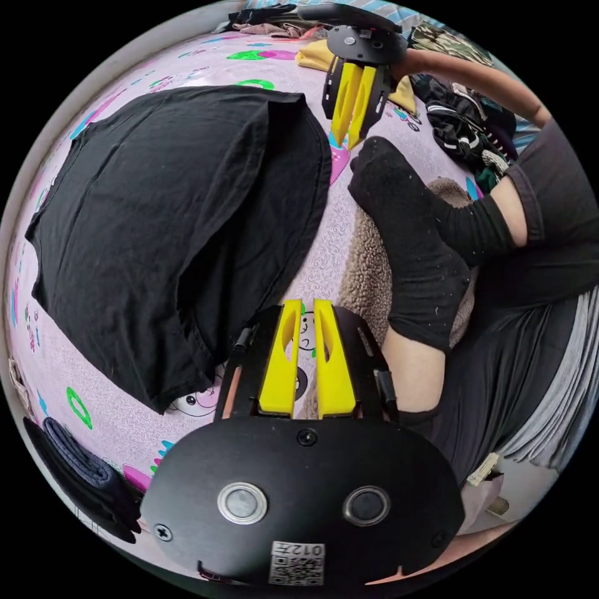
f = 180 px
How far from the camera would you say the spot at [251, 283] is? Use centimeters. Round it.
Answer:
Approximately 20 centimeters.
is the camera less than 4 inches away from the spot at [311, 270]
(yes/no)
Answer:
No.
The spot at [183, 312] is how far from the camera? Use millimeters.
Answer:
Approximately 179 millimeters.
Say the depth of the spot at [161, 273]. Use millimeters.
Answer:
Approximately 171 millimeters.
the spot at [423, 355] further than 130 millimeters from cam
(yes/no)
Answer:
Yes.
